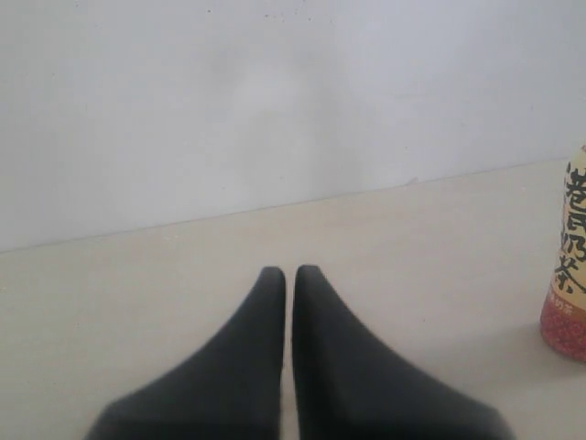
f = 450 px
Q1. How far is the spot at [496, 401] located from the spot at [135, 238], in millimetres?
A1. 489

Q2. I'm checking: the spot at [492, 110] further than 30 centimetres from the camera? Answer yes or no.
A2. yes

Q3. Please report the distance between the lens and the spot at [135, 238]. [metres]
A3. 0.636

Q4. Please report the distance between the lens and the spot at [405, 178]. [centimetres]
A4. 70.1

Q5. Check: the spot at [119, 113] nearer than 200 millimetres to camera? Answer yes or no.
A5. no

